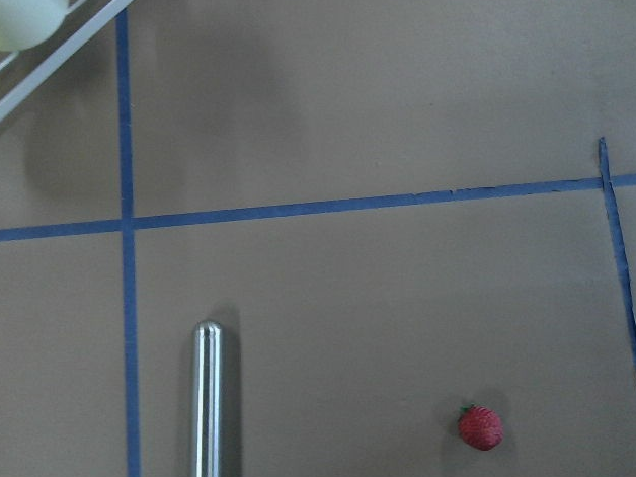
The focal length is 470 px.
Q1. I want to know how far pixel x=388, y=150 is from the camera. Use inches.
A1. approximately 15.5 inches

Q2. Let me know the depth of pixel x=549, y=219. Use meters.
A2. approximately 0.392 meters

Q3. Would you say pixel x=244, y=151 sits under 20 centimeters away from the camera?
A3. no

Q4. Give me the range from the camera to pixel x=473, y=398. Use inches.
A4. approximately 14.4 inches

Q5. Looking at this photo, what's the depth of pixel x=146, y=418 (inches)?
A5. approximately 13.9 inches

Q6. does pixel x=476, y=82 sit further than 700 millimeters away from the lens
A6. no

